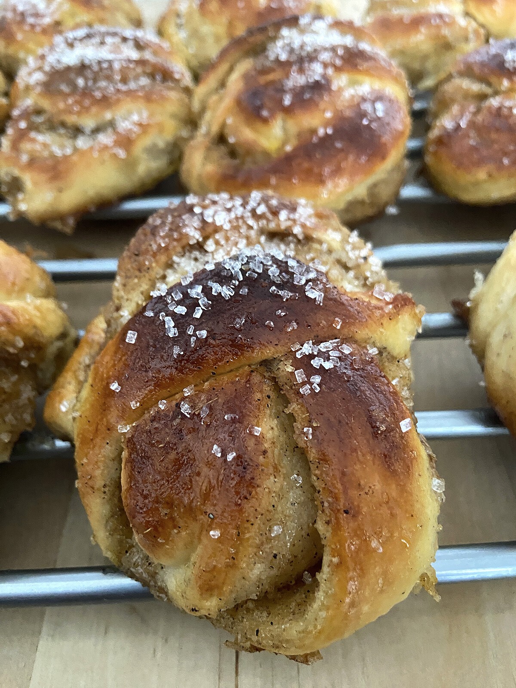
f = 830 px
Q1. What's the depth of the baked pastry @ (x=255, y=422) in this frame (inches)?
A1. 5.7 inches

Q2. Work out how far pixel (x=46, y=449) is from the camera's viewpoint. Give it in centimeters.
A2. 18.3 centimeters

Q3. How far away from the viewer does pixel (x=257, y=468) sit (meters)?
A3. 0.142 meters

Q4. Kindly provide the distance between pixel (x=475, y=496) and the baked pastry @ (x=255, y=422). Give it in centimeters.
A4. 6.6 centimeters

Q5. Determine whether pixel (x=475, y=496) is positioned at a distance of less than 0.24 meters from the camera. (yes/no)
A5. yes

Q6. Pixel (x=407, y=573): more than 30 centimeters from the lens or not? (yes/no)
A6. no

